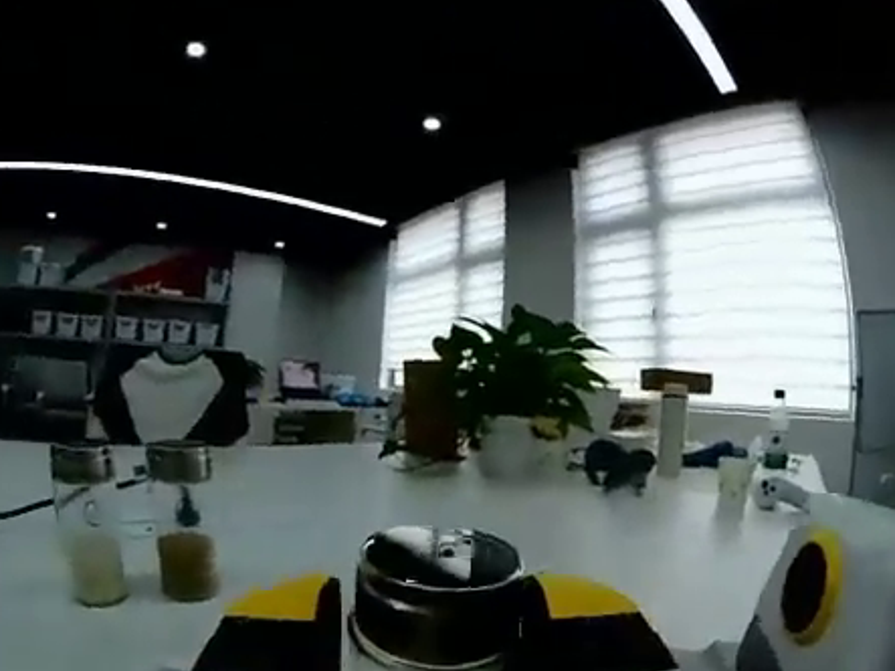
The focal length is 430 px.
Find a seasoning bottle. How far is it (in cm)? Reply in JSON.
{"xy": [176, 461], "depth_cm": 26.5}
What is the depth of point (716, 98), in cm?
168.5
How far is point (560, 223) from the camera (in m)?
2.706
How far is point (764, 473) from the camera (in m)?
0.726
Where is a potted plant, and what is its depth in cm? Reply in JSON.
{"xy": [518, 376], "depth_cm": 87.4}
